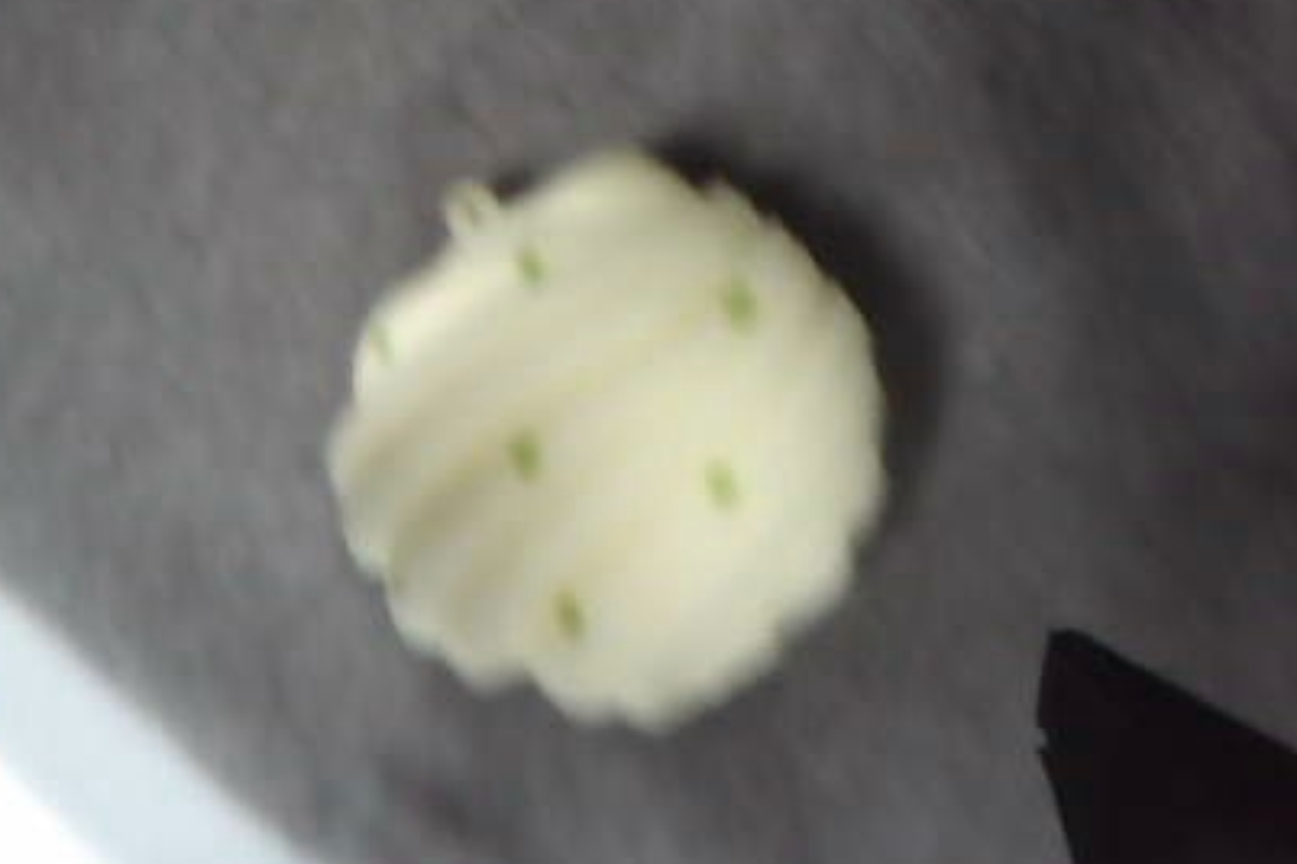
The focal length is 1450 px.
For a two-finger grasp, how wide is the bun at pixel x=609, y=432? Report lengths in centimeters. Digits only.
5.6
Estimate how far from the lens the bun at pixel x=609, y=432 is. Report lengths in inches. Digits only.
5.7
